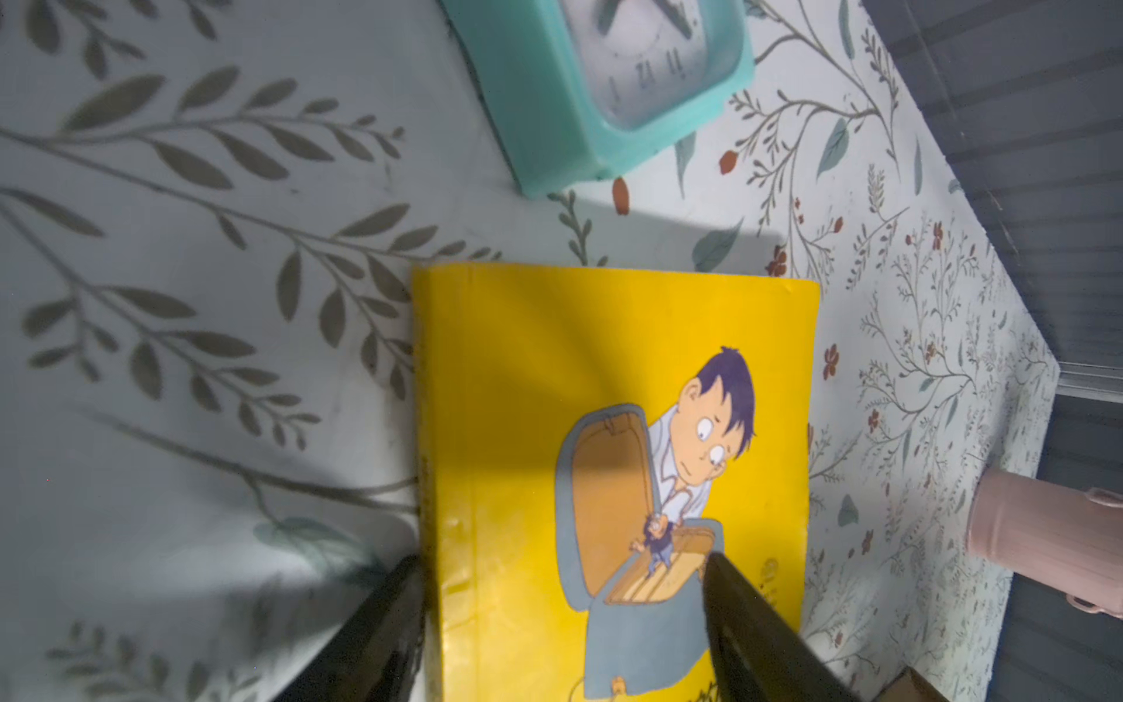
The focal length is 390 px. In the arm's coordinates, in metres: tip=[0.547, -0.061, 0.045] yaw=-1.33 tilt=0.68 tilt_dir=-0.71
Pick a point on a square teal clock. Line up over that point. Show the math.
Square teal clock: at (607, 91)
Where the gripper would land: (553, 565)
Error right in the picture: about 0.003 m
Error up in the picture: about 0.099 m
Picture right, in the arm's axes = (cos(yaw), sin(yaw)) = (cos(-1.33), sin(-1.33)) = (0.238, -0.971)
Picture up, in the arm's axes = (-sin(yaw), cos(yaw)) = (0.971, 0.238)
Move = error right * picture right + error up * picture up = 0.003 * (0.238, -0.971) + 0.099 * (0.971, 0.238) = (0.097, 0.021) m
New position = tip + move = (0.547, -0.061) + (0.097, 0.021) = (0.644, -0.040) m
Distance to move = sqrt(0.097^2 + 0.021^2) = 0.099 m
Lined up to begin with (within 0.02 m)? 0.099 >= 0.02, so no
